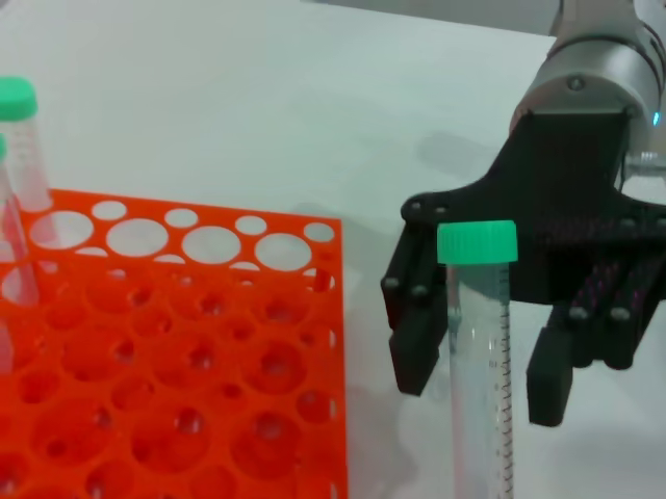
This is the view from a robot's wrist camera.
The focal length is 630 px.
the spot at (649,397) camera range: 13.0 inches
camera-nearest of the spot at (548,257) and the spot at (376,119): The spot at (548,257)
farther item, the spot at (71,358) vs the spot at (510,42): The spot at (510,42)
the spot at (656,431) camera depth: 12.4 inches
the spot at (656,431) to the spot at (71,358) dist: 10.9 inches
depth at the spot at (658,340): 14.2 inches
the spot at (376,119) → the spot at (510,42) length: 9.0 inches
